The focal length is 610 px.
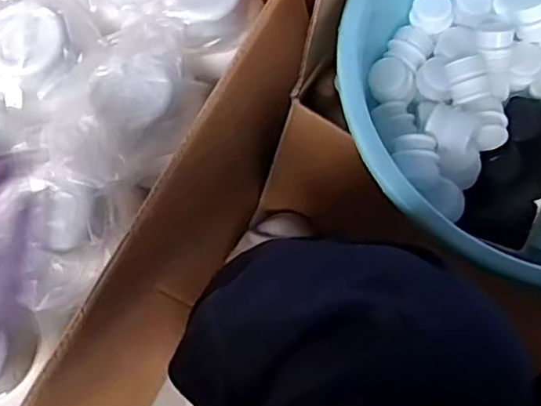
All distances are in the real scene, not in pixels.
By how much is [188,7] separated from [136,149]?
0.155 metres

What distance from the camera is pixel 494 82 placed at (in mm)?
593

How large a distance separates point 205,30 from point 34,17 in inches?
6.58

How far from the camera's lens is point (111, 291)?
0.551 metres

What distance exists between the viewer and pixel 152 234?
0.566m

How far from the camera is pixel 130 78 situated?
57.5cm

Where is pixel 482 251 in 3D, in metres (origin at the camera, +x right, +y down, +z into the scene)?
(0.158, 0.035, 0.457)

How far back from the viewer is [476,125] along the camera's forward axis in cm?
55.6

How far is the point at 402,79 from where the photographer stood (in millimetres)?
592

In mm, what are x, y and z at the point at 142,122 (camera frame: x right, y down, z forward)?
(-119, -76, 567)

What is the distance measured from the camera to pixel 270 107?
78.7 centimetres

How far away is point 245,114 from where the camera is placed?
2.455 feet

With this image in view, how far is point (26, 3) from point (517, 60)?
49.9cm

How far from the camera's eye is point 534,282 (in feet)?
1.490

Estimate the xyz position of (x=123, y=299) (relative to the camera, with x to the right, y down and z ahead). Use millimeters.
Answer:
(-134, 85, 578)
